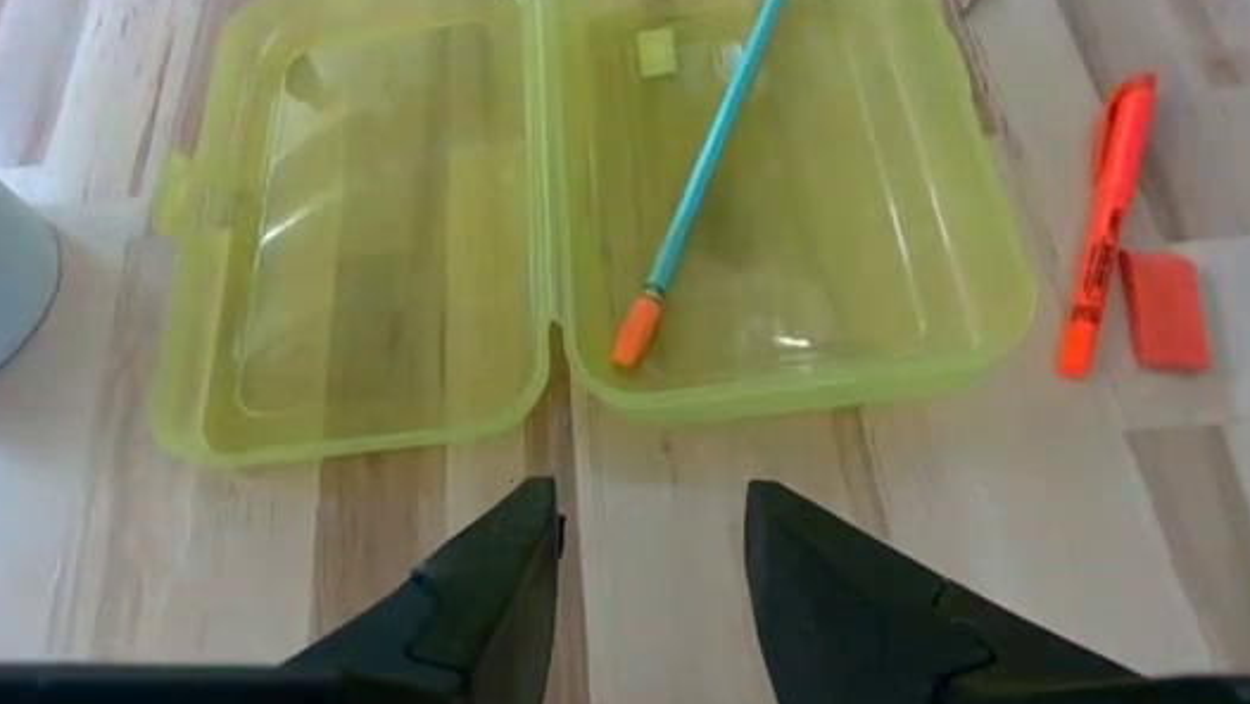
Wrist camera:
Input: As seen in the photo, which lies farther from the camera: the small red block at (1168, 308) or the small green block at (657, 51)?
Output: The small green block
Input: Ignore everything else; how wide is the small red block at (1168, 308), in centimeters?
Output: 2.4cm
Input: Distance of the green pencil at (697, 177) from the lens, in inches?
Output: 11.5in
